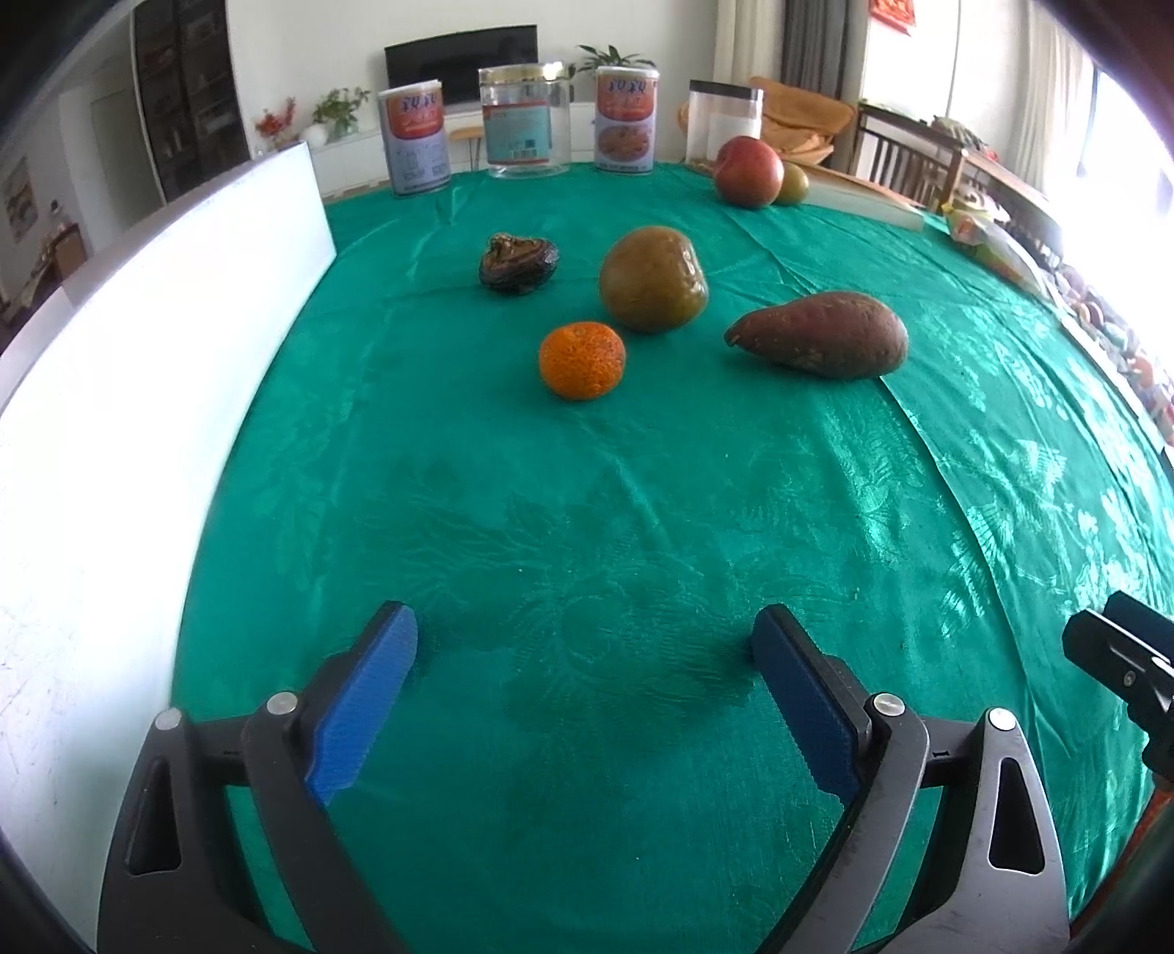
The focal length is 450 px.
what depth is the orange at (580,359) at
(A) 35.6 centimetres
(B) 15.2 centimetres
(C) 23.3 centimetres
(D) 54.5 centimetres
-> (B)
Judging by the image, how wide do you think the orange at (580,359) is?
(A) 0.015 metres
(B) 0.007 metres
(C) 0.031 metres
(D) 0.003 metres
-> (C)
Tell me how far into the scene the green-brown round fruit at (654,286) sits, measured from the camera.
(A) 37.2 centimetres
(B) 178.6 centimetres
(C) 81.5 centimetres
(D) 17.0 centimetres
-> (D)
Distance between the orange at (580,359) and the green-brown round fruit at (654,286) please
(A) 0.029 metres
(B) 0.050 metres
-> (B)
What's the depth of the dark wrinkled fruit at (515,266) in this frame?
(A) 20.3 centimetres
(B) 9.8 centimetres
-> (A)
